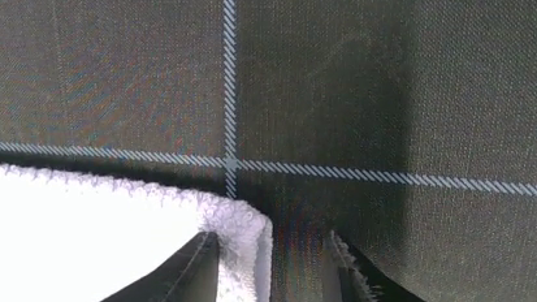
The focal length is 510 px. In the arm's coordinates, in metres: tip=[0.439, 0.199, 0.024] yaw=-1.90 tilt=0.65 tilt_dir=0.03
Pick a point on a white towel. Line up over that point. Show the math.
White towel: pixel (11, 246)
Where the gripper would land: (269, 246)
Error right in the picture ≈ -0.092 m
Error up in the picture ≈ -0.010 m
Picture right, in the arm's axes = (cos(yaw), sin(yaw)) = (cos(-1.90), sin(-1.90)) = (-0.323, -0.946)
Picture up, in the arm's axes = (-sin(yaw), cos(yaw)) = (0.946, -0.323)
Move = error right · picture right + error up · picture up = -0.092 · (-0.323, -0.946) + (-0.010) · (0.946, -0.323) = (0.020, 0.090) m
New position = tip + move = (0.439, 0.199) + (0.020, 0.090) = (0.459, 0.289) m
Length of the move = √(0.020² + 0.090²) = 0.092 m
Lined up before moving (within 0.02 m)? 0.092 ≥ 0.02, so no
